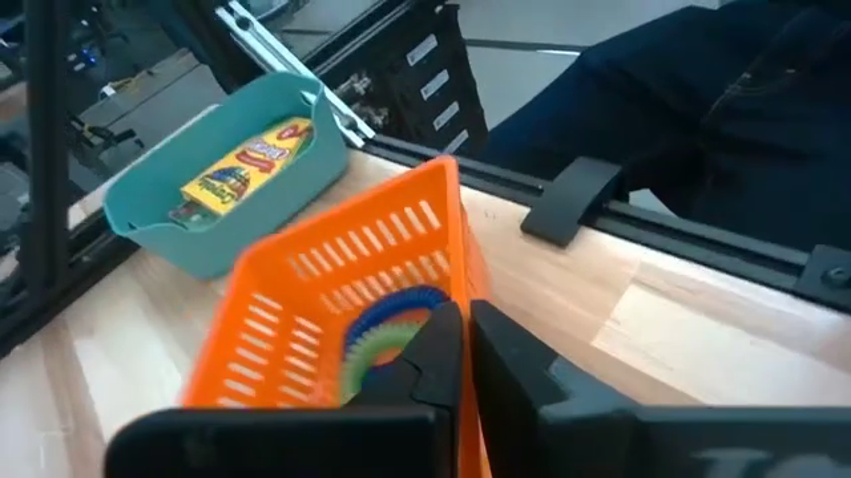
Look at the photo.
Operator: To bring the orange slotted basket @ <334, 267> to the teal bin @ <201, 239>, should the robot move it toward the left or the right side of the image?
Robot: Left
Operator: Which direction, right or left, takes the gripper closer to the yellow-green crayon box @ <246, 165>?
Robot: Left
Operator: The yellow-green crayon box @ <246, 165> remains still. In the picture, must the teal bin @ <201, 239> travel down or up to get to it?
Robot: Up
Operator: To put the yellow-green crayon box @ <246, 165> at the orange slotted basket @ <334, 267>, which way in the frame must it move? Answer with up or down.
Robot: Down
Operator: Is a 10cm forward movement of the gripper going to overshoot the orange slotted basket @ <334, 267> with the fingertips? (yes/no)
Robot: Yes
Operator: Does moving the yellow-green crayon box @ <246, 165> to where the orange slotted basket @ <334, 267> is mean moving it farther from the camera or closer to the camera?
Robot: Closer
Operator: Compared with the orange slotted basket @ <334, 267>, is the teal bin @ <201, 239> closer to the camera or farther from it?
Robot: Farther
